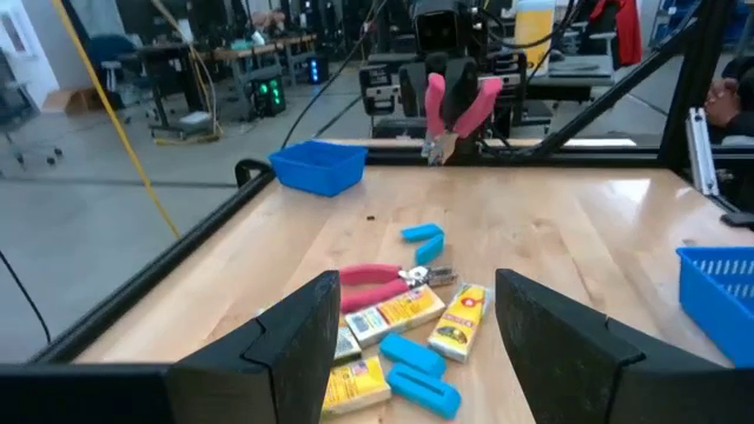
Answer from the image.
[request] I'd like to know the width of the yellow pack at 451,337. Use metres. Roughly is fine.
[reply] 0.03 m
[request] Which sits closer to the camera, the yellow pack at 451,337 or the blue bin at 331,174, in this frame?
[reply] The yellow pack
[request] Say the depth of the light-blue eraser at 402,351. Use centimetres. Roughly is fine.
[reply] 32 cm
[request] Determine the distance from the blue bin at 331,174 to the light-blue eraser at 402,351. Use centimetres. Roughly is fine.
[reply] 35 cm
